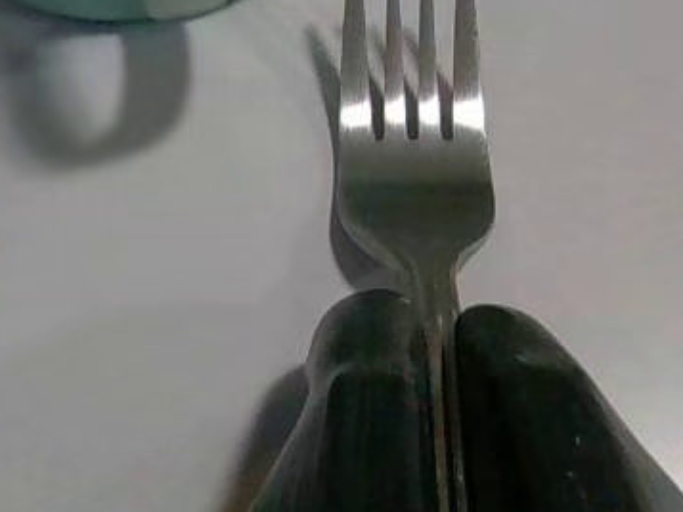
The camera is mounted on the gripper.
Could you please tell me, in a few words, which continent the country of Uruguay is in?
South America

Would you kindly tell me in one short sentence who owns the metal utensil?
I can't tell from the photo who owns it.

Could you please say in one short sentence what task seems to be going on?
The gripper seems to be grasping a fork by its handle over a pale surface.

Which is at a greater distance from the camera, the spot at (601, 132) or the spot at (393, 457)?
The spot at (601, 132).

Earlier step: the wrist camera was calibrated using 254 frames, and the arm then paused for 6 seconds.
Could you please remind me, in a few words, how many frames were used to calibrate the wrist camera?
254 frames

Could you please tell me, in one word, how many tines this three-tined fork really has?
Four

